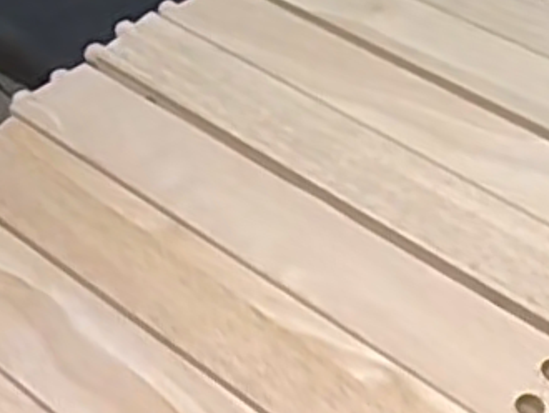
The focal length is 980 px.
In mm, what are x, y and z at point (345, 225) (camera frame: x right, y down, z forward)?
(29, 8, 401)

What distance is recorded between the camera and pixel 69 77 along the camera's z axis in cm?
47.9

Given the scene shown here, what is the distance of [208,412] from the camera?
0.350 m

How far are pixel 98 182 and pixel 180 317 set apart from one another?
3.27 inches

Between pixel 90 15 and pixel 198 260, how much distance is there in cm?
199.2

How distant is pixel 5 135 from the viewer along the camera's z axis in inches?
17.90

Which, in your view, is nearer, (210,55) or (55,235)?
(55,235)

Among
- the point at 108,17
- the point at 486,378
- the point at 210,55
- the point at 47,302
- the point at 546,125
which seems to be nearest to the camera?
the point at 486,378

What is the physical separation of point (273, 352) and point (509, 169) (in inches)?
5.33

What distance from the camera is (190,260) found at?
396 millimetres

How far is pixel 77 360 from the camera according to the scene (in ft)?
1.208

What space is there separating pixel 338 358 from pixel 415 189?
91mm

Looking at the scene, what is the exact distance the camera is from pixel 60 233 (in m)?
0.411

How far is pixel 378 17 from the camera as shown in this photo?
0.497 metres

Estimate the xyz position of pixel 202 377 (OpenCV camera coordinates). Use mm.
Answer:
(-26, 62, 359)

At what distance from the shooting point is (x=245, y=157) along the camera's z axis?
431 millimetres

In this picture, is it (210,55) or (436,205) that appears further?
(210,55)

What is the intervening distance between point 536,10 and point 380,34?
8.4 centimetres

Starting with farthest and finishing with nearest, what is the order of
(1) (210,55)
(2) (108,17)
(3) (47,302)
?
(2) (108,17)
(1) (210,55)
(3) (47,302)

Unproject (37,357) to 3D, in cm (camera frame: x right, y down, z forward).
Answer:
(-8.8, 5.6, 37.1)

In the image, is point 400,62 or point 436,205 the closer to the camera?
point 436,205

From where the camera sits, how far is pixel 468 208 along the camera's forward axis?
40.3cm
